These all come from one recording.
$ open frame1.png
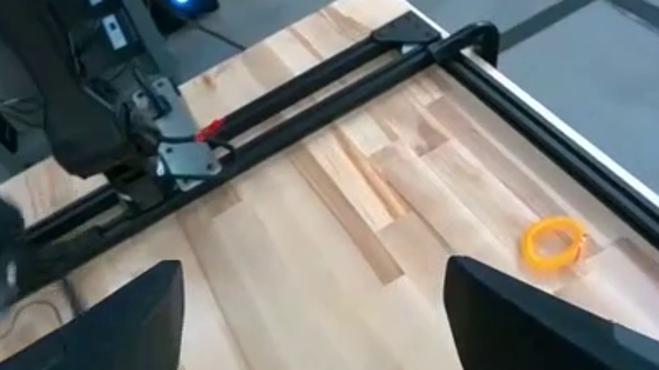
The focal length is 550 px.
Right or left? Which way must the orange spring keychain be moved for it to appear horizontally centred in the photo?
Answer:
Left
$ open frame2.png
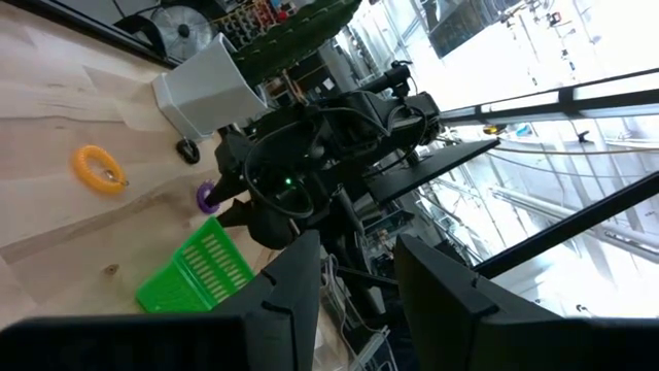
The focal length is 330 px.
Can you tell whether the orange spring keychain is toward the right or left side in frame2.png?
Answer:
Left
